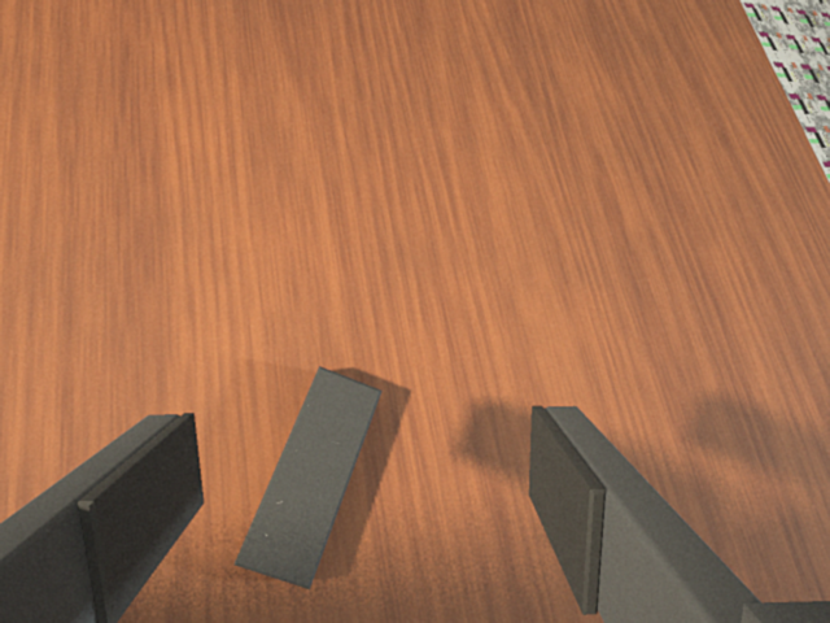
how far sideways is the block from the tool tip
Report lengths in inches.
Left 1.1 inches
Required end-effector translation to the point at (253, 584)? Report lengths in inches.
Left 1.9 inches, down 3.1 inches and forward 2.1 inches
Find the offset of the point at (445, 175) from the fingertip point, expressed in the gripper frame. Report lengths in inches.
Right 1.2 inches, up 3.0 inches and forward 6.3 inches
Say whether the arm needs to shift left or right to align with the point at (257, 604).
Left
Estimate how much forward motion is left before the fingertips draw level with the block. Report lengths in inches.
2.4 inches
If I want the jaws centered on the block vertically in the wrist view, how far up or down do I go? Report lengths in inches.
Down 1.7 inches
